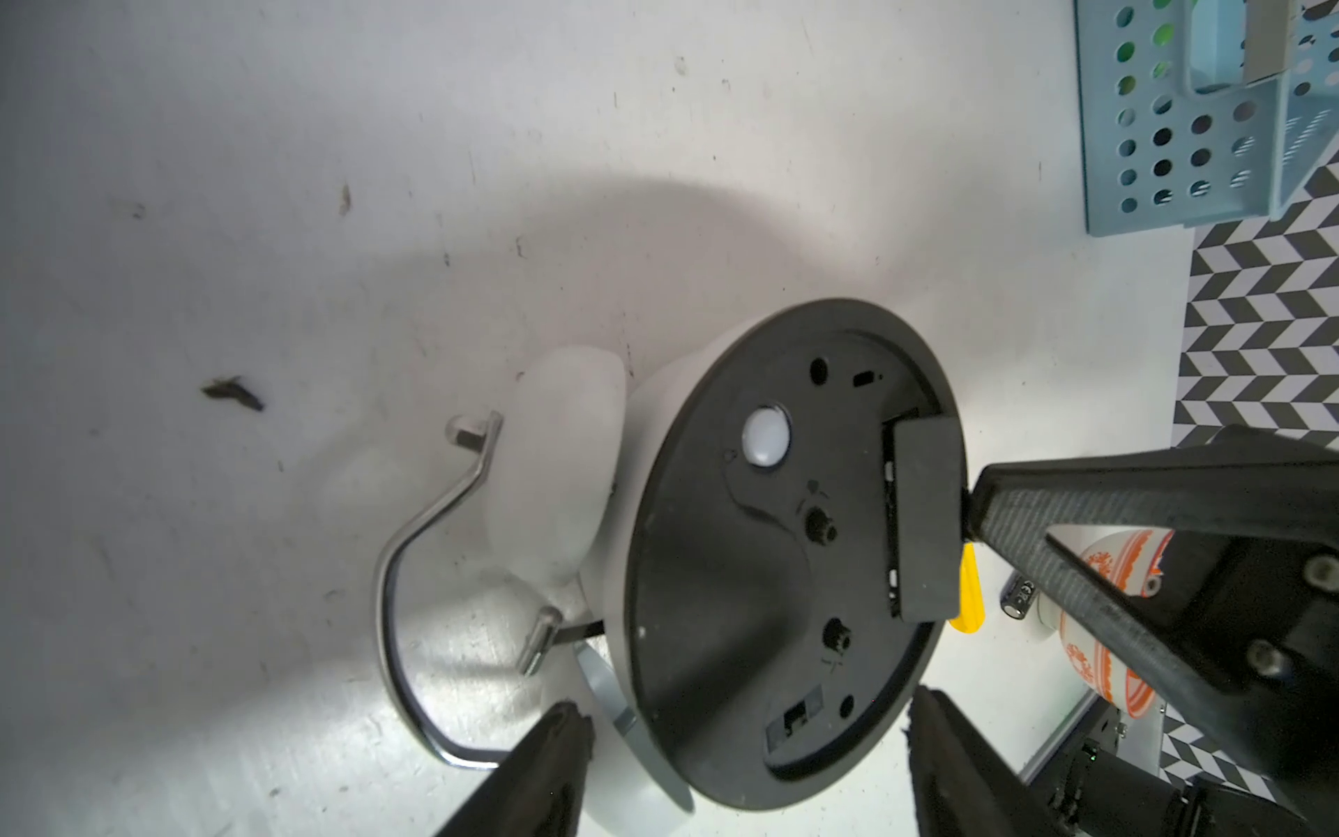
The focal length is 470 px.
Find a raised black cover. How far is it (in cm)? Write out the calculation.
Pixel: (925, 517)
Edge pixels: (928, 417), (934, 622)
Apparent size = √((934 − 928)² + (622 − 417)²) = 205 px
Real size ≈ 5.4 cm
Depth = focal length × real size / apparent size = 470 × 5.4 / 205 = 12.4 cm
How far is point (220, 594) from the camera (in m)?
0.096
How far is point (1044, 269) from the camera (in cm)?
29.1
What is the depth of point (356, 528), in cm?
10.8
